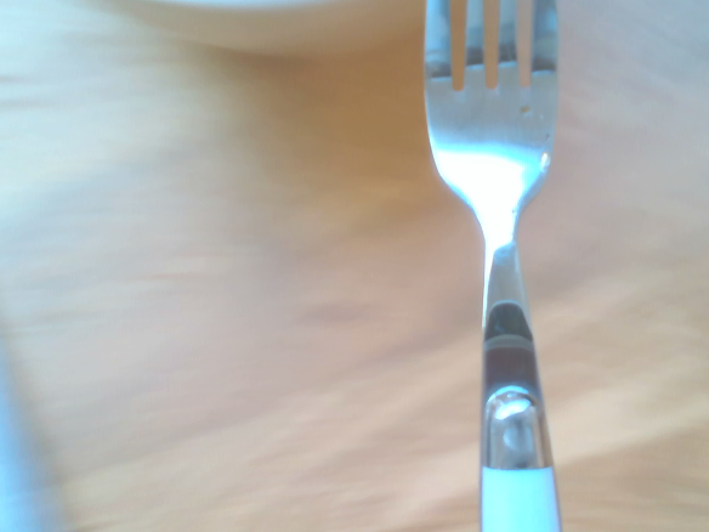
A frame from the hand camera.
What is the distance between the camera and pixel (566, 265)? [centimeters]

~28.2 centimeters

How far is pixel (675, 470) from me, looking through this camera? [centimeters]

~28.3 centimeters

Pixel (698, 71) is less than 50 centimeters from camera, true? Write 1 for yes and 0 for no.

1

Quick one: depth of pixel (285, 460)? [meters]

~0.280 meters

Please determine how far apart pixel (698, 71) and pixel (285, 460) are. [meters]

~0.221 meters

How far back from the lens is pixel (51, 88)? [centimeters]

~29.5 centimeters

